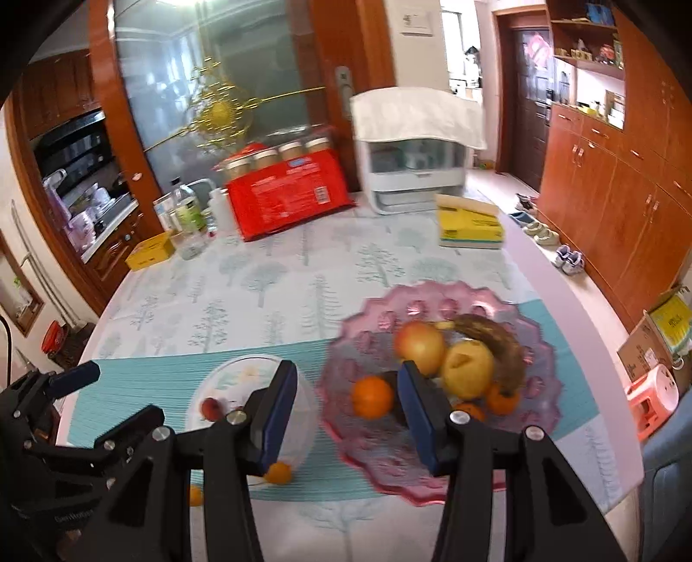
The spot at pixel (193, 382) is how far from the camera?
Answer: 35.3 cm
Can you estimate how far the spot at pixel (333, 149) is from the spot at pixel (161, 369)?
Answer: 62.3 cm
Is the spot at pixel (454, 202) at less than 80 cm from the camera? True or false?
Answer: True
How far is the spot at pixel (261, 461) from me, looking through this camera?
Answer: 6.4 cm
